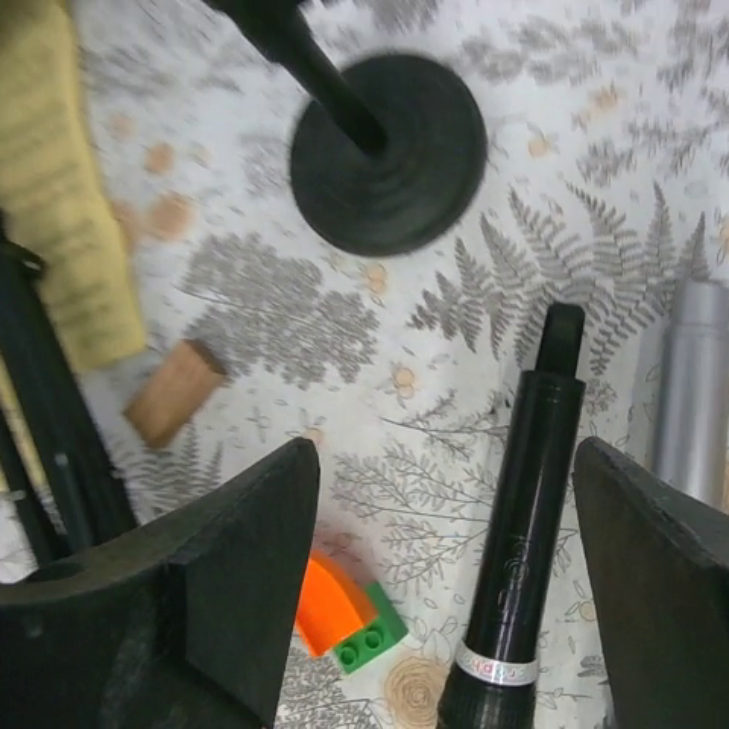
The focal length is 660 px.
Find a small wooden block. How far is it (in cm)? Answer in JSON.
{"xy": [184, 380], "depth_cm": 36.8}
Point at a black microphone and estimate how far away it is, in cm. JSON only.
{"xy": [488, 694], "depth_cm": 28.6}
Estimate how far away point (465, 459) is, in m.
0.34
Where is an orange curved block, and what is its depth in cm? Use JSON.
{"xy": [336, 611], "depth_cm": 31.2}
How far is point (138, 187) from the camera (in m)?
0.41
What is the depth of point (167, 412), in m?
0.37
